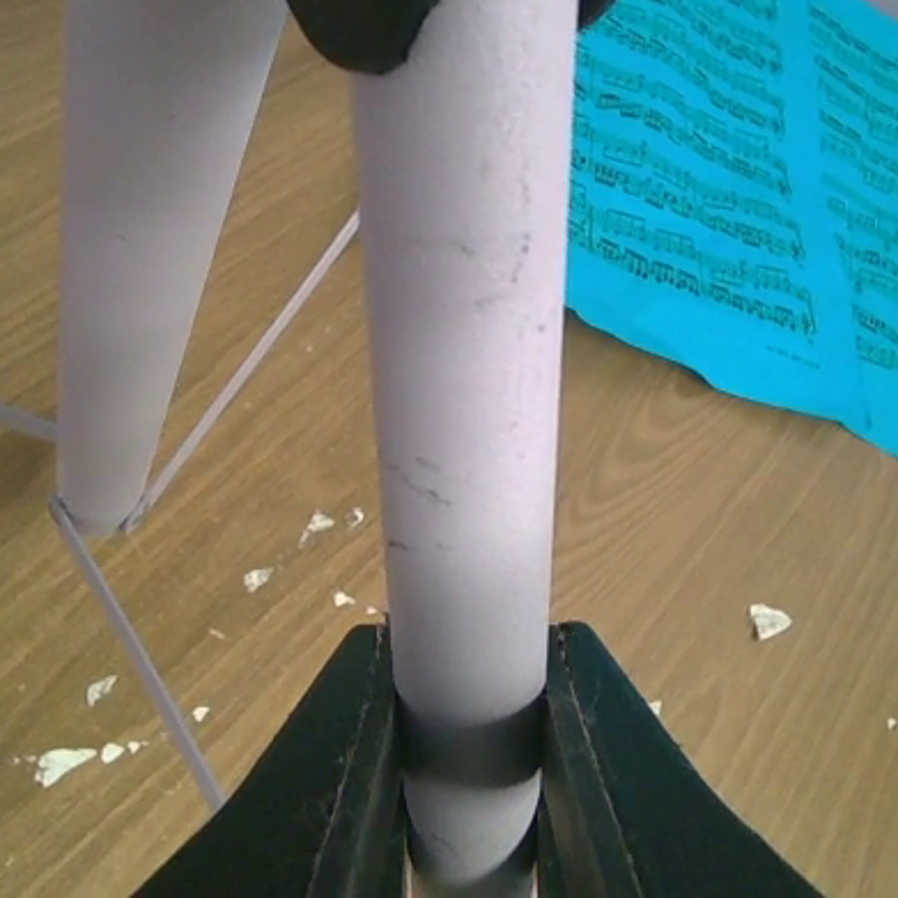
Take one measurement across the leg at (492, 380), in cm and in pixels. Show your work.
Actual size ≈ 1.3 cm
Edge pixels: (373, 375), (559, 384)
Size in the image = √((559 - 373)² + (384 - 375)²) = 186 px
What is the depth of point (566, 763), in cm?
6.4
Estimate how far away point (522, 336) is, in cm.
6.1
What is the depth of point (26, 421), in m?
0.253
